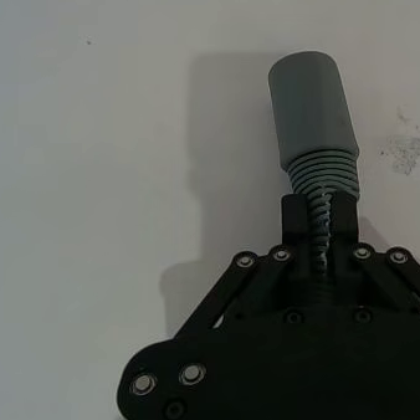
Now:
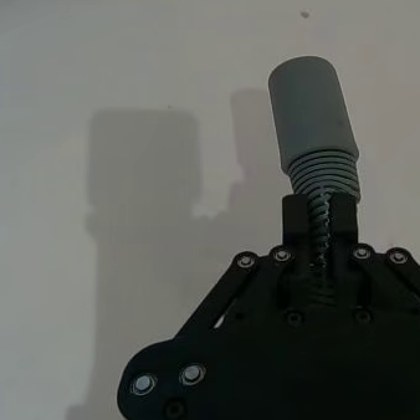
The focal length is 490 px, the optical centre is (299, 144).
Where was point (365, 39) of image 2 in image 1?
out of view
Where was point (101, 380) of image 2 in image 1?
[94, 362]
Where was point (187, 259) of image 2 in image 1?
[153, 204]
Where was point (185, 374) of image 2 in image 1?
on the gripper
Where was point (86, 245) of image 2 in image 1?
[41, 224]
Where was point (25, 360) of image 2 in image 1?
[8, 364]
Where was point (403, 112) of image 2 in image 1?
out of view
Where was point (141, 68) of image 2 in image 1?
[45, 12]
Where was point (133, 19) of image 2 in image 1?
out of view
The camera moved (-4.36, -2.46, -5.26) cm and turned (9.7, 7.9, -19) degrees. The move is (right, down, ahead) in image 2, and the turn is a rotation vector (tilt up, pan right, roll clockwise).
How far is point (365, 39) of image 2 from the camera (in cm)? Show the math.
In image 1: out of view, so can't triangulate
Depth by eye: about 34.6 cm
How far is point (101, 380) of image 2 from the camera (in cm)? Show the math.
In image 1: (94, 362)
Lens distortion: small
Corrected for the turn = (94, 362) rotated by (-9.7, -7.9, 19) degrees = (-101, 385)
Shift in x = -101 - 101 = -202 px
Pixels from centre = -101 - 299 = -400 px
Depth = (focal length * move right - pixels from centre * move ahead) / shift = (490 * (-4.36) - (-400) * (-5.26)) / (-202) = (-2136.4 - 2104) / (-202) = -4240.4 / (-202) = 21.0 cm
